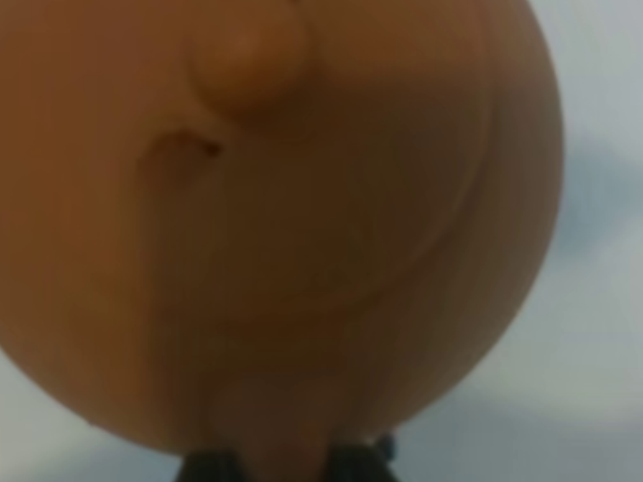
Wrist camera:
Which has the lower depth value, the brown teapot at pixel (242,140) or the spot at (612,97)? The brown teapot at pixel (242,140) is closest.
Camera-to-spot at (311,143) range? (in cm) It's about 14.4 centimeters away.
Let me know how far beyond the spot at (130,469) the spot at (441,418) sits along the viewing direction. (in cm) About 3.8 centimeters.
Assess if the spot at (633,23) is at a larger distance from the camera than the spot at (356,466). (yes/no) yes
In this picture, how far from the camera is the spot at (556,280)? (in cm) Approximately 28.0 centimeters.
Distance between the brown teapot at pixel (242,140) and the spot at (130,469) please
(in cm) ~10.5 centimeters
distance the spot at (441,418) and the spot at (612,97)
(in cm) approx 11.1 centimeters
